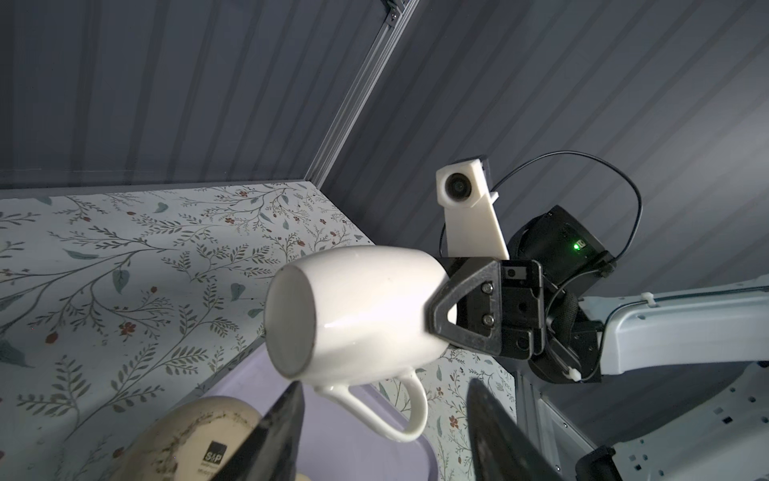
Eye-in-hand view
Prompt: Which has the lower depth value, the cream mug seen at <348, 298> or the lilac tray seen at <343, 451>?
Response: the cream mug

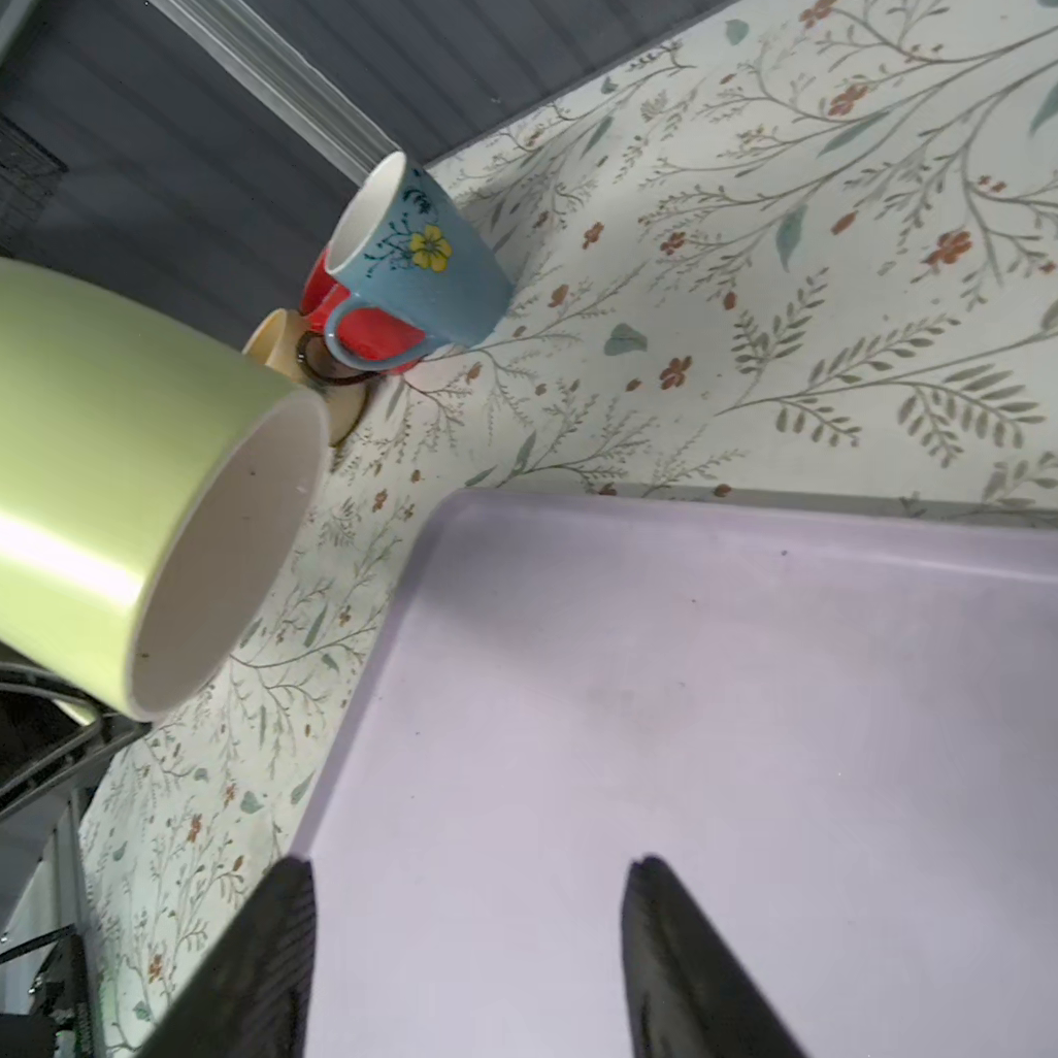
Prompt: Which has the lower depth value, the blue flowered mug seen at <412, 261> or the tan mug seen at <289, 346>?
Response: the blue flowered mug

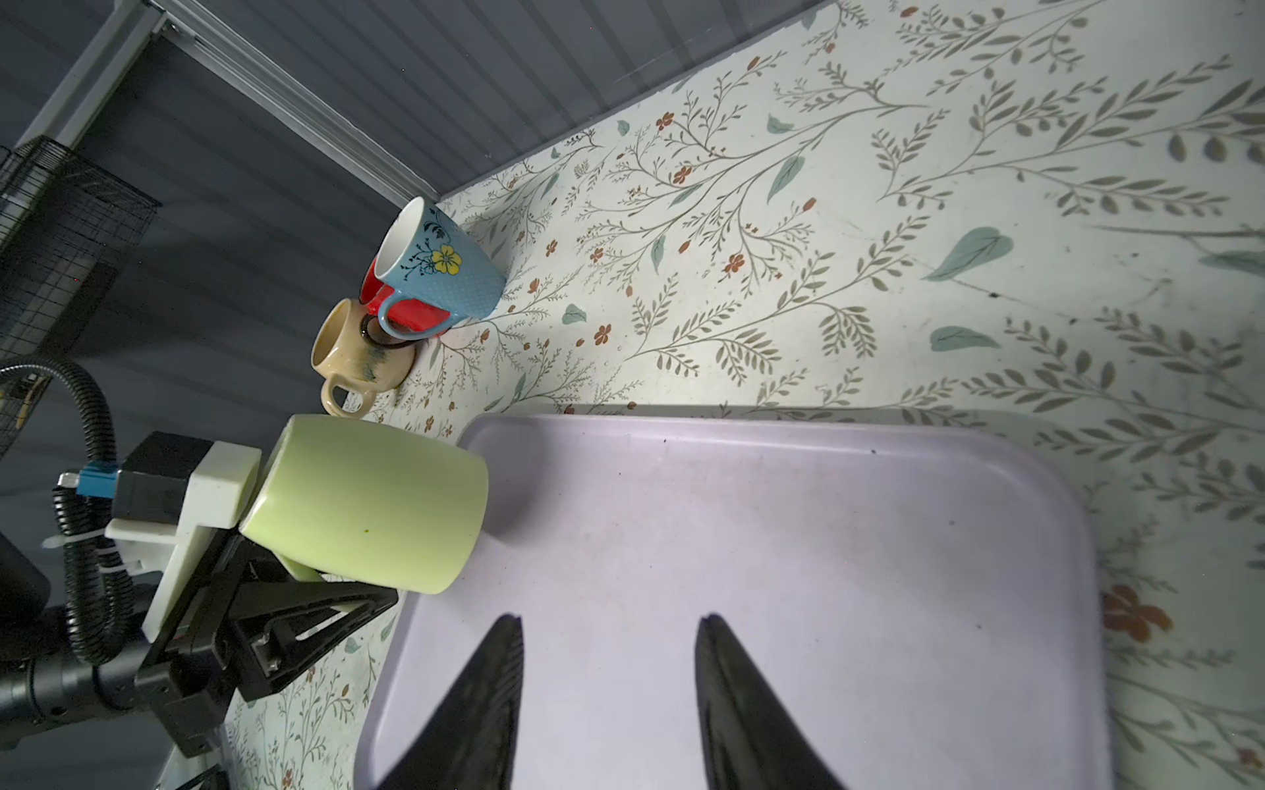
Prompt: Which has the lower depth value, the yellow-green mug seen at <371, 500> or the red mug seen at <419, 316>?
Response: the yellow-green mug

